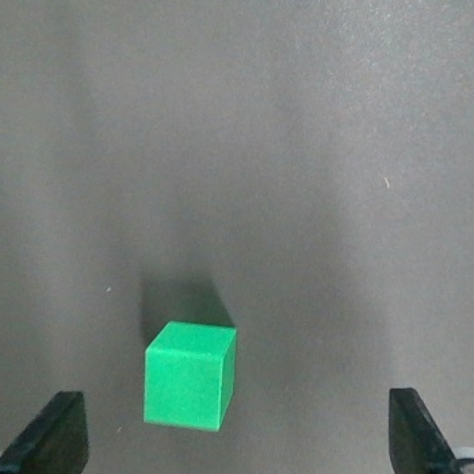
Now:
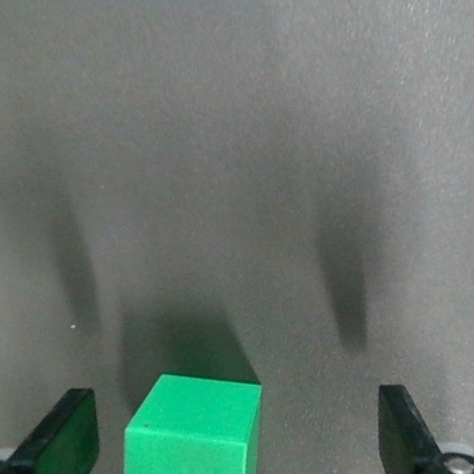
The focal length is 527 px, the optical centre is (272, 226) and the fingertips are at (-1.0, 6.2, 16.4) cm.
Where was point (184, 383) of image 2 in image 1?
[184, 328]
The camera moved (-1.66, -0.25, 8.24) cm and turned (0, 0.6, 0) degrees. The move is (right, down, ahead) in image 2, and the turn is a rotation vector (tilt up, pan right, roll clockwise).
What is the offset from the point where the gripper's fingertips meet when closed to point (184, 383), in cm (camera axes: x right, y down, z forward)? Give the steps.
In image 1: (184, 328)
Lens distortion: small
Without the rotation = (184, 328) rotated by (0, -0.6, 0) degrees = (178, 328)
Parallax in y = 328 - 383 = -55 px
Pixels from centre = 328 - 226 = 102 px
Depth = (focal length × move down - pixels from centre × move ahead) / parallax = (527 × (-0.25) - 102 × 8.24) / (-55) = (-131.75 - 840.48) / (-55) = -972.23 / (-55) = 17.7 cm
Right of the camera = (x - centre x) × depth / focal length = (184 - 272) × 17.7 / 527 = -3.0 cm
Down from the camera = (y - centre y) × depth / focal length = (383 - 226) × 17.7 / 527 = 5.3 cm
Offset = (right, down, depth) - fingertips = (-3.0, 5.3, 17.7) - (-1.0, 6.2, 16.4) = (-2.0, -0.9, 1.3) cm
Would the fingertips close on that exact spot? maybe
